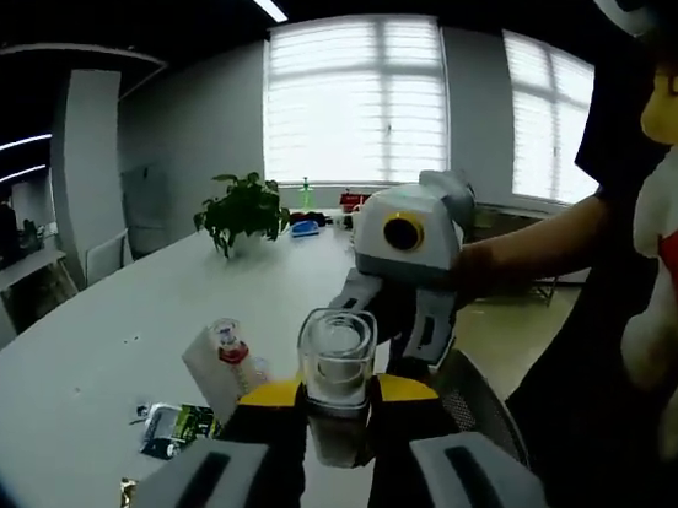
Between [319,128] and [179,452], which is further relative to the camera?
[319,128]

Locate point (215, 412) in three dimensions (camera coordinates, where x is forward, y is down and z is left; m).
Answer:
(0.264, 0.208, 0.161)

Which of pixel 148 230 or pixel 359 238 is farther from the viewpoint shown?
pixel 148 230

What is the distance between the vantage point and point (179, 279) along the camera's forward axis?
82.0cm

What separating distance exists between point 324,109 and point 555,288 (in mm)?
3054

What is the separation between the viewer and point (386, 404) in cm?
7.7

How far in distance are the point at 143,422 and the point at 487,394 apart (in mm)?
508

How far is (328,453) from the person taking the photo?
4.52 inches

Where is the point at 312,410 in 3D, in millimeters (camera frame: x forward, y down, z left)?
(95, 66, 11)

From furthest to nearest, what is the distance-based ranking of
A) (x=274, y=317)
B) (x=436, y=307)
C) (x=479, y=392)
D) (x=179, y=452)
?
(x=274, y=317), (x=179, y=452), (x=479, y=392), (x=436, y=307)

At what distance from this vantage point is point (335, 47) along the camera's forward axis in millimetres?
1931

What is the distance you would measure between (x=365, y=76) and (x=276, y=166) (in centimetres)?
124.8

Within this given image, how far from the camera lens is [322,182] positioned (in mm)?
2428

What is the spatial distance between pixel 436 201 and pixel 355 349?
0.109 meters

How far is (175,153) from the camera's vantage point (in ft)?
8.165

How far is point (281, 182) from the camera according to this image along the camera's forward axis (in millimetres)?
2493

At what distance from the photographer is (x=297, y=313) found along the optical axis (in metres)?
0.634

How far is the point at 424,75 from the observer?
1.896 metres

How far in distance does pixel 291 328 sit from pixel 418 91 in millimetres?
2332

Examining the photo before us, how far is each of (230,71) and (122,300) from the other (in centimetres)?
263.5

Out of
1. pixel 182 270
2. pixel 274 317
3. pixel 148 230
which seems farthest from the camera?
pixel 148 230

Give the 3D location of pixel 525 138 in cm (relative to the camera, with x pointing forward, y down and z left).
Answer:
(183.4, -112.7, -179.5)

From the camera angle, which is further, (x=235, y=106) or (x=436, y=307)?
(x=235, y=106)
